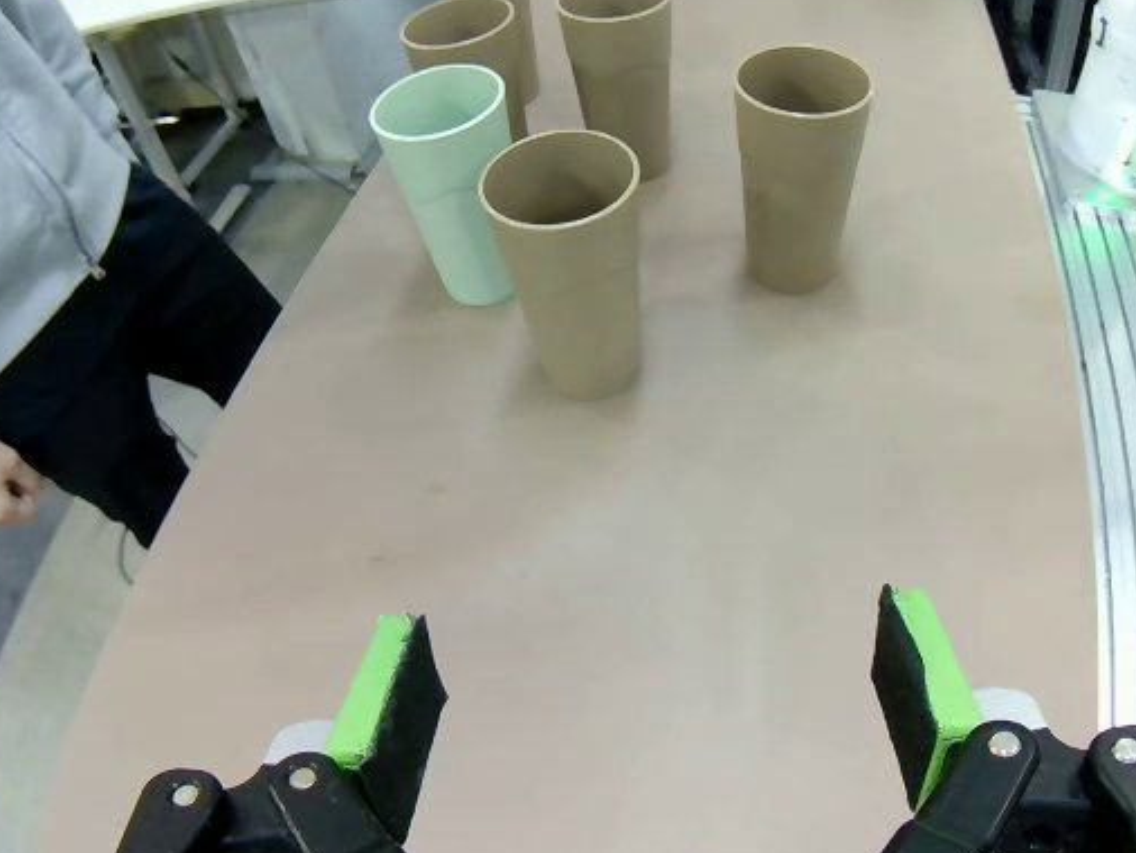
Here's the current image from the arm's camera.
Operator: In the real world, how wide is the tan cups, in centimeters? Round it.
Robot: 7 centimetres
Operator: How far off is the mint cup from whoever took this picture, in centimeters? Round it.
Robot: 50 centimetres
Operator: distance from the tan cups at (566,259) to the mint cup at (447,182), in centimeters? Round it.
Robot: 12 centimetres
